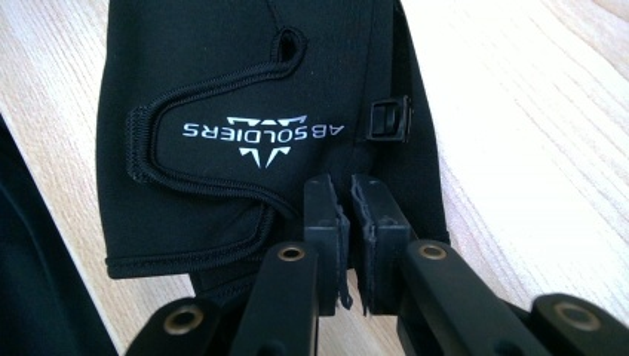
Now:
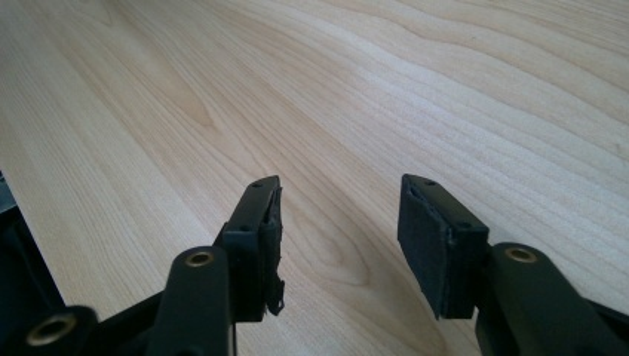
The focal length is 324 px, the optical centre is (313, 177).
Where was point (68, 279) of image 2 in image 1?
[60, 190]
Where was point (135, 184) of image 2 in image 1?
hidden
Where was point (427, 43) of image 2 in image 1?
[598, 14]
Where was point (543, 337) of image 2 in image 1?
on the gripper
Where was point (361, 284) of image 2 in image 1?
hidden
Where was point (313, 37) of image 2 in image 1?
out of view
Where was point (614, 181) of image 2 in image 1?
out of view
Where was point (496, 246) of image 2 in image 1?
on the gripper
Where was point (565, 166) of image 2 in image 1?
out of view
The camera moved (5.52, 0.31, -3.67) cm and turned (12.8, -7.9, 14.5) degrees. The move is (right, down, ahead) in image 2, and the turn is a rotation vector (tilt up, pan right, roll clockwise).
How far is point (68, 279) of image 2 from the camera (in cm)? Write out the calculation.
Same point in image 1: (60, 190)
Lens distortion: small
Without the rotation = (60, 190) rotated by (-12.8, 7.9, -14.5) degrees = (133, 315)
Parallax in x = 133 - 68 = 65 px
Pixels from centre = 133 - 313 = -180 px
Depth = (focal length · move right - pixels from centre · move ahead) / parallax = (324 · 5.52 - (-180) · (-3.67)) / 65 = (1788.48 - 660.6) / 65 = 1127.88 / 65 = 17.4 cm
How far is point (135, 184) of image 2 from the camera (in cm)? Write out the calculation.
Same point in image 1: hidden, so can't triangulate
Depth ≈ 18.2 cm
